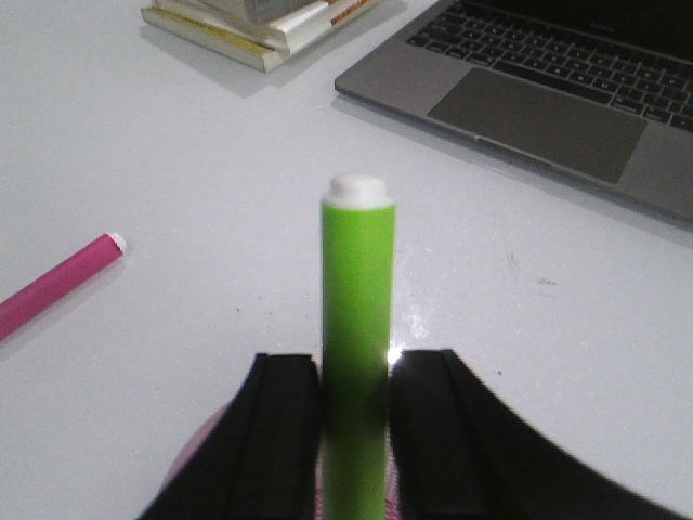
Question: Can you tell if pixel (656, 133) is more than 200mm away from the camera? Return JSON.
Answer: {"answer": true}

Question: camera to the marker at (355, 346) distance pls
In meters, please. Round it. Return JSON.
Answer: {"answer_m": 0.10}

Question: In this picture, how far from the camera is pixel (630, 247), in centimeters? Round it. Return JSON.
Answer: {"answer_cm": 32}

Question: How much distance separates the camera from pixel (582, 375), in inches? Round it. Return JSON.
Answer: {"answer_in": 10}

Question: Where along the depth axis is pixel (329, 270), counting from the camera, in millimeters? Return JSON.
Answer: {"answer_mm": 102}

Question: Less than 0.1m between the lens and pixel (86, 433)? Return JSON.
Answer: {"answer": false}

